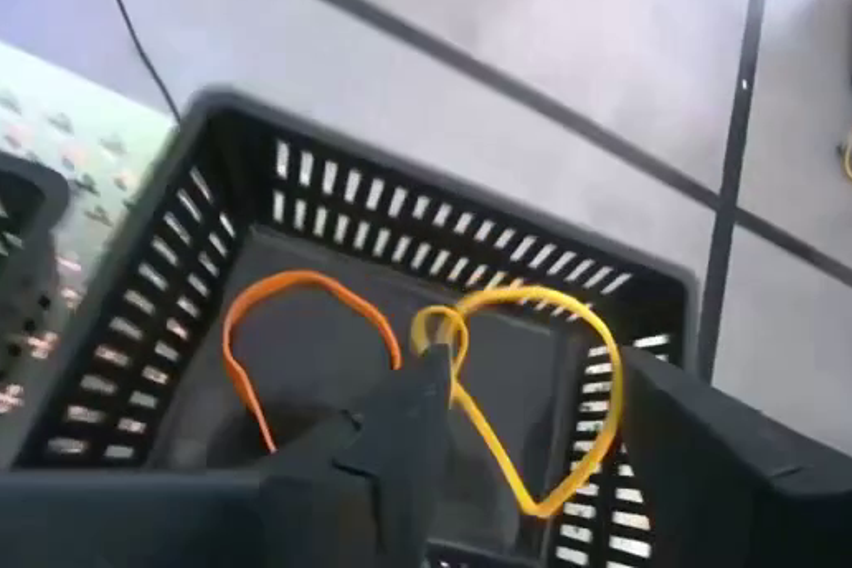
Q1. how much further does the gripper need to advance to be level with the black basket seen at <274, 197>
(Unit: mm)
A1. approx. 72 mm

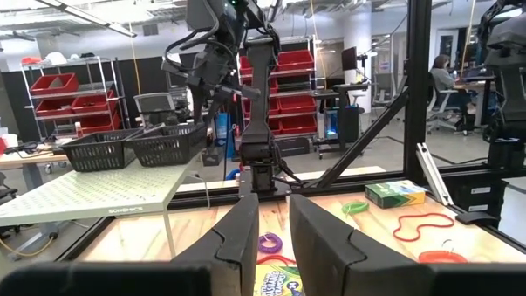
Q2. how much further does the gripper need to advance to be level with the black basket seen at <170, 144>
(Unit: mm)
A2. approx. 357 mm

